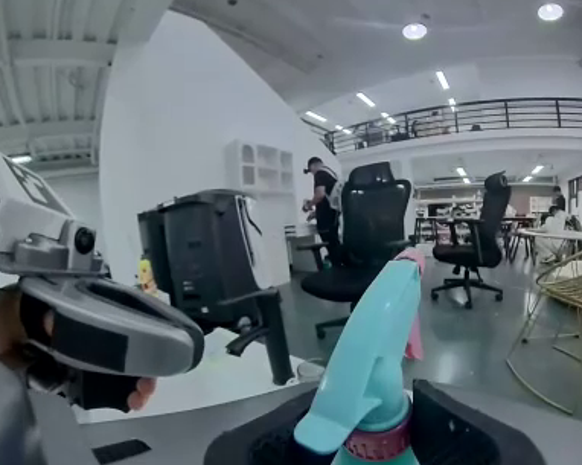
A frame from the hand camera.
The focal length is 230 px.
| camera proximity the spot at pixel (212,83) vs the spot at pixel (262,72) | the spot at pixel (212,83) |
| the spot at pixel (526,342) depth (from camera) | 73 centimetres |
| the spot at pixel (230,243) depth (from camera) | 165 centimetres |
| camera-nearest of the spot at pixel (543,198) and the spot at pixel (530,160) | the spot at pixel (530,160) |
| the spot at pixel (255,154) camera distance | 304 centimetres |
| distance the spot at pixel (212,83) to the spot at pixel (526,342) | 393 centimetres |
